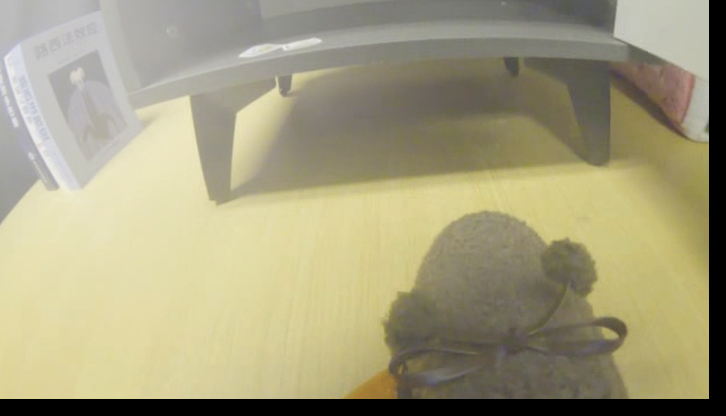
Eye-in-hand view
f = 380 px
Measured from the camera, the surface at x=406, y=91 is 0.438 m away.
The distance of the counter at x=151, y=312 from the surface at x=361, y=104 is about 0.328 m.
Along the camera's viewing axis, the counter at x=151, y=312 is 0.226 m out.
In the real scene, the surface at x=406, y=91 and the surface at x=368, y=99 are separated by 0.048 m, point to point.
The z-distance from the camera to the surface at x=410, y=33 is 0.223 m.
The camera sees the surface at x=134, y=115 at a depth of 0.506 m.
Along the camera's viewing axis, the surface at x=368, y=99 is 0.436 m out.
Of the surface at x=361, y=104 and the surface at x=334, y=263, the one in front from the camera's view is the surface at x=334, y=263.
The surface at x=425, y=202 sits 0.265 m from the camera.
